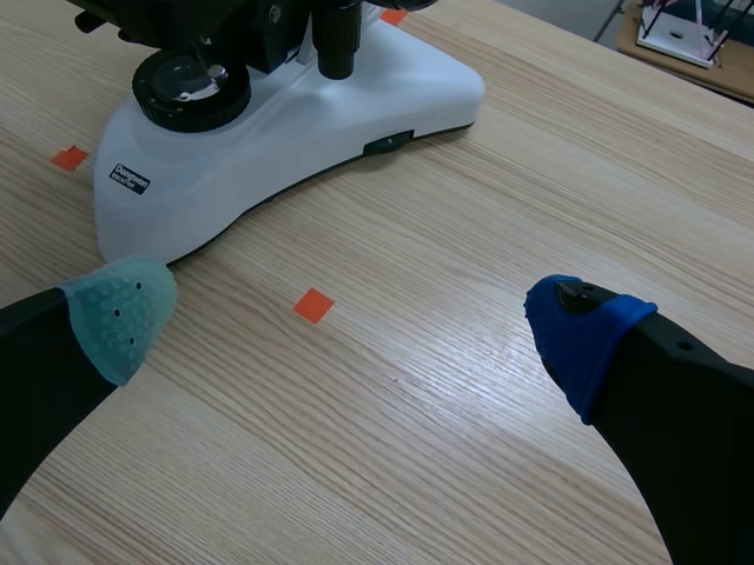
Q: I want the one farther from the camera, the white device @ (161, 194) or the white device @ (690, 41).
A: white device @ (690, 41)
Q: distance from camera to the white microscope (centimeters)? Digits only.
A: 26.4
